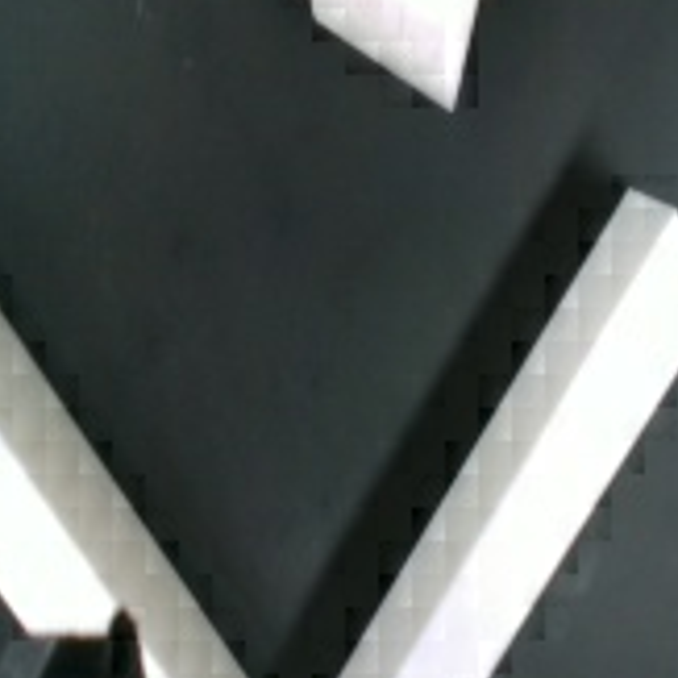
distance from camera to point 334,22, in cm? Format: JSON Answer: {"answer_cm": 16.6}
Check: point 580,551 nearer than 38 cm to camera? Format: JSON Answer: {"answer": true}
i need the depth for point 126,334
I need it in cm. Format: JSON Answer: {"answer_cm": 20.6}
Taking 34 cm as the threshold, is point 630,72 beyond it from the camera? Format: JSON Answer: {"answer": false}
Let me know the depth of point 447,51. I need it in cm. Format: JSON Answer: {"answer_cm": 15.4}
